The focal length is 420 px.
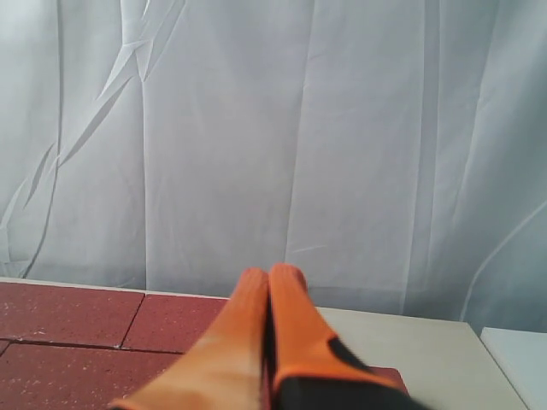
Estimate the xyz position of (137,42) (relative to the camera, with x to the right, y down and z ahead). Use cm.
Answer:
(-20.0, -21.4, 62.8)

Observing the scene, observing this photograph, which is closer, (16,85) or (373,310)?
(16,85)

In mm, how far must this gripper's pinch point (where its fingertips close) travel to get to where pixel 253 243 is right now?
611

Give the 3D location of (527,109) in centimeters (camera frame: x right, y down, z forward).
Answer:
(38.0, -11.5, 63.4)

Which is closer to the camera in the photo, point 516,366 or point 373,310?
point 516,366

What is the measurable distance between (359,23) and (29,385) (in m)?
0.607

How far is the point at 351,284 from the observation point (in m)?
0.743

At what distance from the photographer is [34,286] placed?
0.614m

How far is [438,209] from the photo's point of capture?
2.270 ft

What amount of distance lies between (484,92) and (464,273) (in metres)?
0.305

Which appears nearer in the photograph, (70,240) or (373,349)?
(373,349)

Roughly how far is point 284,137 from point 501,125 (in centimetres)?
32.9

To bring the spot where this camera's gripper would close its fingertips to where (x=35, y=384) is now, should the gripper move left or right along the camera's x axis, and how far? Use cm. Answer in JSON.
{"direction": "left", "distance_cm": 25.3}

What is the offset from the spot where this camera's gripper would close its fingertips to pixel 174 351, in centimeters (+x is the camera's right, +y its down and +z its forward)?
(-12.0, 17.1, 40.2)

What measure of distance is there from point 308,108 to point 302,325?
0.584 meters

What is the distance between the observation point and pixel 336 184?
686 millimetres

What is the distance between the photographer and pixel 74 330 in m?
0.539

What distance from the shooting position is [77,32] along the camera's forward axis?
2.060 ft

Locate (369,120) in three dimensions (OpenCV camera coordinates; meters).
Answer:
(0.149, -0.103, 0.650)

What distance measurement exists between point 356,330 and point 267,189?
0.268m

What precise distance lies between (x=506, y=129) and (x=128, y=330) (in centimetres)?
61.4

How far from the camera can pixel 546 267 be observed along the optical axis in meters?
0.716

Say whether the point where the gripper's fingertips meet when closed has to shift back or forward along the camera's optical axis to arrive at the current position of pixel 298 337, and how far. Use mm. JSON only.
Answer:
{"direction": "back", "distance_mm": 40}

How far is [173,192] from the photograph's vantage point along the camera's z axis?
703 mm

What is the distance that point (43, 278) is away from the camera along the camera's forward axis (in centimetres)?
76.7
